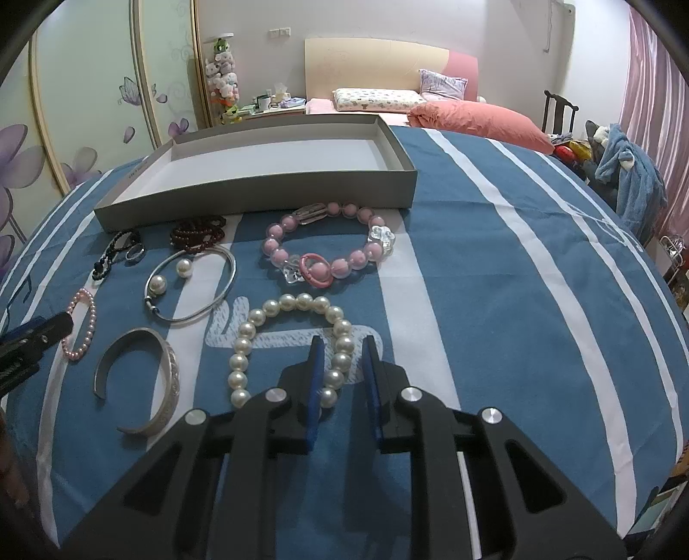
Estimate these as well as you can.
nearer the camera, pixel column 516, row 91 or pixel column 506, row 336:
pixel column 506, row 336
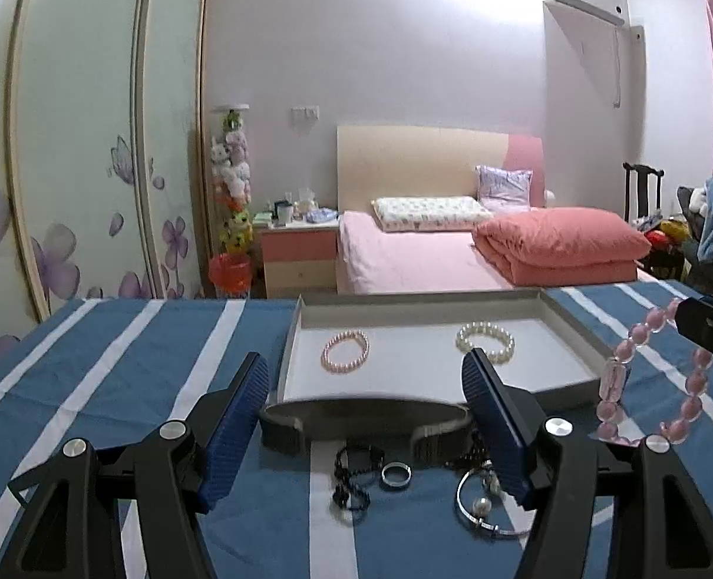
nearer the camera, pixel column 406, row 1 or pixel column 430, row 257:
pixel column 430, row 257
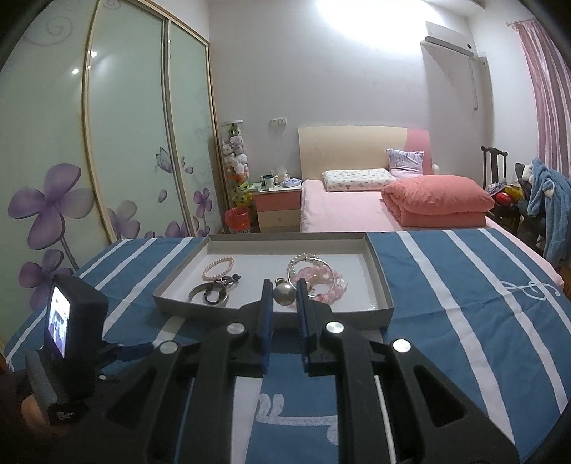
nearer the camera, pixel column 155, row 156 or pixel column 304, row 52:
pixel column 155, row 156
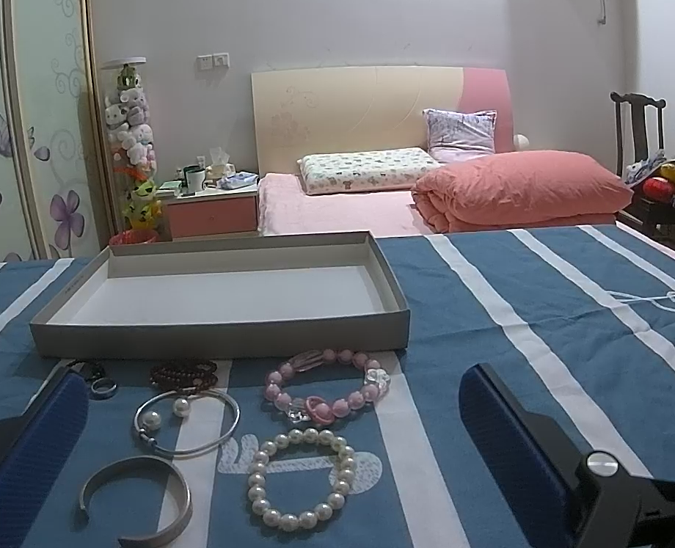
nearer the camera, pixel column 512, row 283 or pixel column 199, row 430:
pixel column 199, row 430
